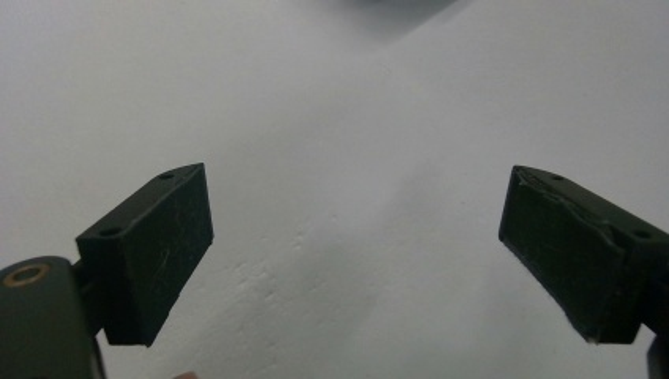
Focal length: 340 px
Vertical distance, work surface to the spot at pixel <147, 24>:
0.0 centimetres
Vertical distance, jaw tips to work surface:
4.5 centimetres
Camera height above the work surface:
13.9 centimetres
